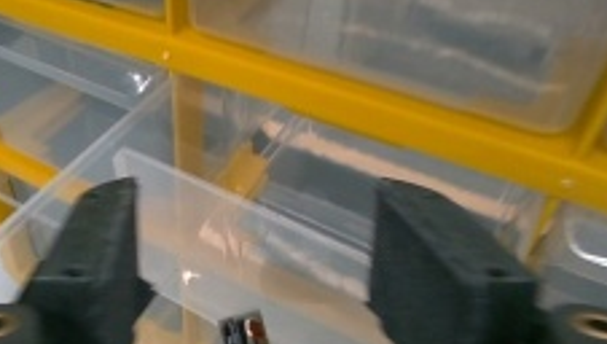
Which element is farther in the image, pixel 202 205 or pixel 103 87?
pixel 103 87

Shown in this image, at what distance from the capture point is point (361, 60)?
171 mm

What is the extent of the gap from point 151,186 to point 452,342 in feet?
0.386

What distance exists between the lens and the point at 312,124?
0.624ft

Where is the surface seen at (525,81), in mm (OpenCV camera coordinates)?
(54, -22, 156)

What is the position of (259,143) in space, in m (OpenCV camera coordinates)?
(-0.016, -0.010, 0.208)

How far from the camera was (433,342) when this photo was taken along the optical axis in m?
0.086

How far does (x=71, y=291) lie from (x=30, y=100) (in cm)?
20.2

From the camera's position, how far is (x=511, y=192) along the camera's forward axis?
16.9cm

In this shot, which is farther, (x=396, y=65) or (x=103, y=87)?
(x=103, y=87)

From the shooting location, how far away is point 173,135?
0.675ft

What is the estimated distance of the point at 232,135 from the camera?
210mm

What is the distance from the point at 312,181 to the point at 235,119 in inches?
1.38

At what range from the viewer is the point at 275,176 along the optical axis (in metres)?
0.216

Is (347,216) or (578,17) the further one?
(347,216)

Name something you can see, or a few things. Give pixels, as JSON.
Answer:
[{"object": "pulled-out clear drawer", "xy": [175, 200]}]

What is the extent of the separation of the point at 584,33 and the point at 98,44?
5.74 inches

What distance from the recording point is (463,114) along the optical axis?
16.7 cm
